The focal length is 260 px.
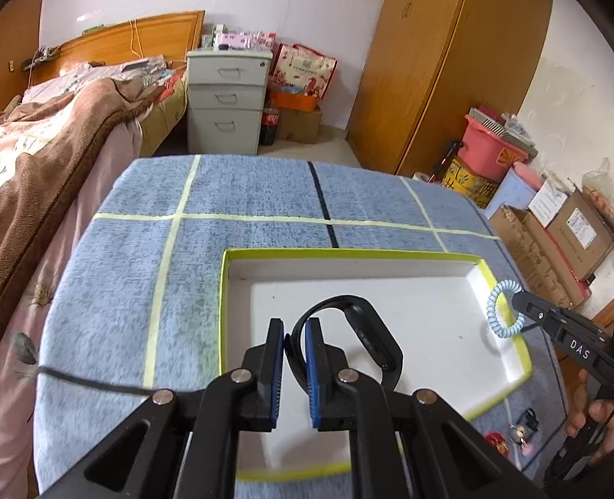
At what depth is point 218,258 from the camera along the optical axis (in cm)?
20.8

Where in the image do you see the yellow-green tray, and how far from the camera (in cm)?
(224, 302), 16.0 cm

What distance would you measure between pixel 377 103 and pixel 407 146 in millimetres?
422

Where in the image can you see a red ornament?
(497, 439)

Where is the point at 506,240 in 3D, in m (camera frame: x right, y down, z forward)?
(0.607, -0.035, 0.602)

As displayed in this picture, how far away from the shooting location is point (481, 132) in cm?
77.6

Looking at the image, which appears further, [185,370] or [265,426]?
[185,370]

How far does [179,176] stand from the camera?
0.894 ft

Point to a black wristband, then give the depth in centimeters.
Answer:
(369, 333), 12.5 centimeters

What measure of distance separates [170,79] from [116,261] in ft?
4.075

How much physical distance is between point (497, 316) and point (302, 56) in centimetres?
152.8

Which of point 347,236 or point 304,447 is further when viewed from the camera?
point 347,236

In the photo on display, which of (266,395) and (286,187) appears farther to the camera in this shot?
(286,187)

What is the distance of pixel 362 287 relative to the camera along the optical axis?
0.722 feet

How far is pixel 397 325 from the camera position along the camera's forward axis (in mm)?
201

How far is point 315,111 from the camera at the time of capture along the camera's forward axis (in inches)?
55.53

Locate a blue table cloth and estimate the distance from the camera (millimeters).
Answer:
(255, 190), 282 millimeters

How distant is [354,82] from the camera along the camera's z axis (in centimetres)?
143.7

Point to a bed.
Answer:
(27, 173)

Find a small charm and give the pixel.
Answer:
[522,429]

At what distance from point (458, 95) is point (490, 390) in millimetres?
1084

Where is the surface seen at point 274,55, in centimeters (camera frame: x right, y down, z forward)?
(-16.8, -112.3, 115.6)

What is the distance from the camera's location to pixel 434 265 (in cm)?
23.9
